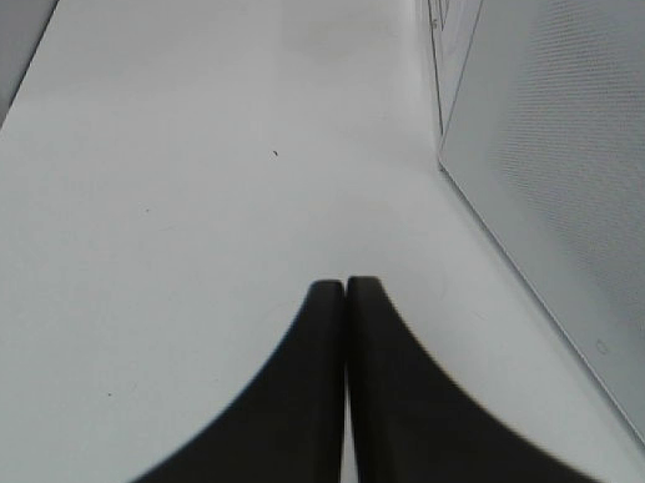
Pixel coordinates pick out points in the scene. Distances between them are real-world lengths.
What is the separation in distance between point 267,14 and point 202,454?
55.3 centimetres

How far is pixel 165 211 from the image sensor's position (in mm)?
447

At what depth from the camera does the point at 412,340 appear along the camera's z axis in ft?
0.311

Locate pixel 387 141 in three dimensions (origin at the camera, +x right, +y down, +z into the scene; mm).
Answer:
(52, -80, 487)

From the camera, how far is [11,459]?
35.7cm

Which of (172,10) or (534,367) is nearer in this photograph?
(534,367)

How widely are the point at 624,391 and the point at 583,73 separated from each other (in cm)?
18.6

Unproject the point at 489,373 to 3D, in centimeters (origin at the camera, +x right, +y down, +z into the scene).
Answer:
(10.4, 8.2, 38.6)

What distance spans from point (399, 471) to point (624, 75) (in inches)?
10.27

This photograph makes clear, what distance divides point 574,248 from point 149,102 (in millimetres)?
346

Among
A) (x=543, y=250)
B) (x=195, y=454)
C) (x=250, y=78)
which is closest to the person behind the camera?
(x=195, y=454)

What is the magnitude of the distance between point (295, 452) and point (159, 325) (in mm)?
348

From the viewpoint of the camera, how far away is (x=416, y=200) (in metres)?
0.456

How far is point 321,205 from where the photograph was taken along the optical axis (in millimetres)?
452

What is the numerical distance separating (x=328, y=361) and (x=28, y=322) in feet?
1.187

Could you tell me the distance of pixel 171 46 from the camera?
54.2 centimetres

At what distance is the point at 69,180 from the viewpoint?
0.461 m

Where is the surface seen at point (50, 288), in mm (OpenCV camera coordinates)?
(-176, 30, 413)

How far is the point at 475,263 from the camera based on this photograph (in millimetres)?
428

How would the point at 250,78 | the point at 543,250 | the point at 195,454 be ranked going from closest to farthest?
the point at 195,454 → the point at 543,250 → the point at 250,78

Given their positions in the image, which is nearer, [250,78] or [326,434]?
[326,434]

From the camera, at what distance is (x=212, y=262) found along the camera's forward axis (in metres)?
0.425

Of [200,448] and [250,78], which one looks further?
[250,78]
